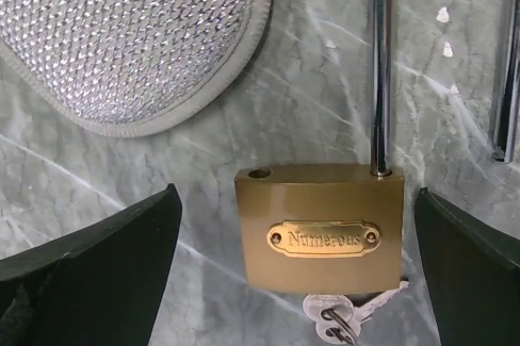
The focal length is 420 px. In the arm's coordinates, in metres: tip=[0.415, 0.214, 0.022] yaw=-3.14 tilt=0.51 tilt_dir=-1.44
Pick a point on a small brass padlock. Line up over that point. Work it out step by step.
Small brass padlock: pixel (321, 225)
Spot straight below the gripper: (294, 203)
Error right in the picture ~ 0.010 m
Error up in the picture ~ -0.003 m
Picture right, in the arm's axes = (cos(yaw), sin(yaw)) = (cos(-3.14), sin(-3.14)) = (-1.000, -0.002)
Picture up, in the arm's axes = (-sin(yaw), cos(yaw)) = (0.002, -1.000)
Move = error right * picture right + error up * picture up = 0.010 * (-1.000, -0.002) + (-0.003) * (0.002, -1.000) = (-0.010, 0.003) m
New position = tip + move = (0.415, 0.214) + (-0.010, 0.003) = (0.405, 0.217) m
Length of the move = sqrt((-0.010)**2 + 0.003**2) = 0.010 m
Already lined up (within 0.02 m)? 0.010 < 0.02, so yes
